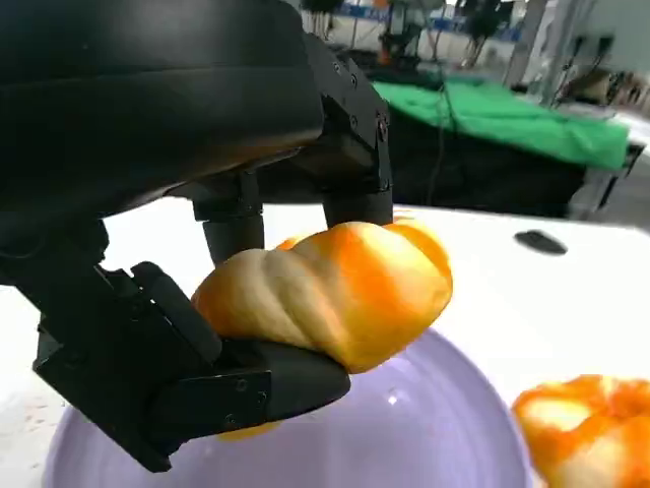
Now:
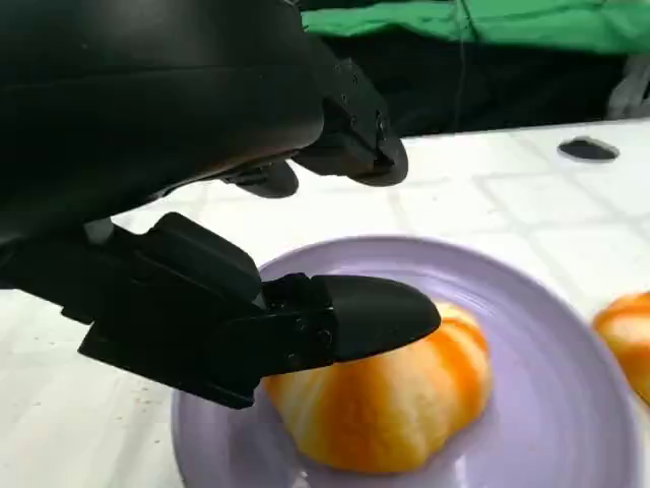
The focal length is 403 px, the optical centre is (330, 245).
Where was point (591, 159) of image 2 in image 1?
[542, 250]
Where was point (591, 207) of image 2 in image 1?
[535, 295]
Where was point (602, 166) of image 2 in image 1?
[551, 258]
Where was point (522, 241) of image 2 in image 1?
[464, 316]
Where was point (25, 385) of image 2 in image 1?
out of view
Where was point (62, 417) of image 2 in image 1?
out of view
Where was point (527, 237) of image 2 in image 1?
[469, 313]
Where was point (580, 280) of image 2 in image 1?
[511, 362]
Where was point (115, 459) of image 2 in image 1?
out of view
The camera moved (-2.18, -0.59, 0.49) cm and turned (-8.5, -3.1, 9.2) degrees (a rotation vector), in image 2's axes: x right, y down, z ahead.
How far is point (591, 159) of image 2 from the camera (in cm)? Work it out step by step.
Match in image 1: (542, 250)
Lens distortion: small
With the camera's turn undone = (542, 250) rotated by (8.5, 3.1, -9.2) degrees = (567, 152)
Shift in x = 567 - 591 = -24 px
Pixels from centre = 567 - 330 = 237 px
Depth = (focal length * move right - pixels from centre * move ahead) / shift = (403 * (-2.18) - 237 * 0.49) / (-24) = (-878.54 - 116.13) / (-24) = -994.67 / (-24) = 41.4 cm
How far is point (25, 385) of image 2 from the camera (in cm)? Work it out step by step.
Match in image 1: out of view, so can't triangulate
Depth by eye: about 21.5 cm
